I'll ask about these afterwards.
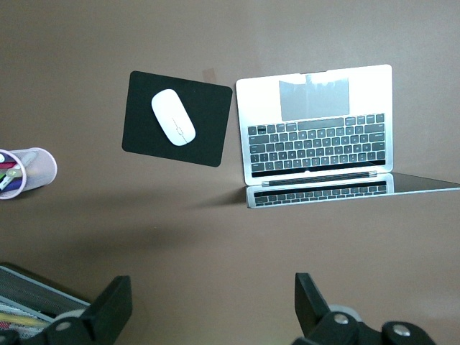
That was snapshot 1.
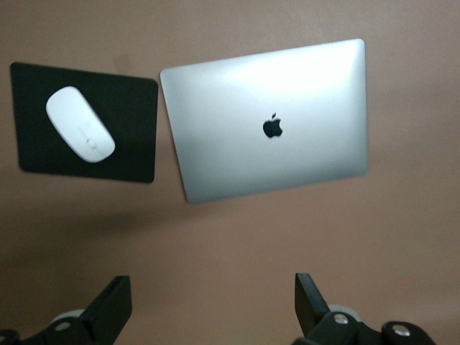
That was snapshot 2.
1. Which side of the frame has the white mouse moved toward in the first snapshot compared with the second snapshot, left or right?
Right
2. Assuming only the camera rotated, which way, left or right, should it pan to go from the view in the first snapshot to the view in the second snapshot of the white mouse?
Right
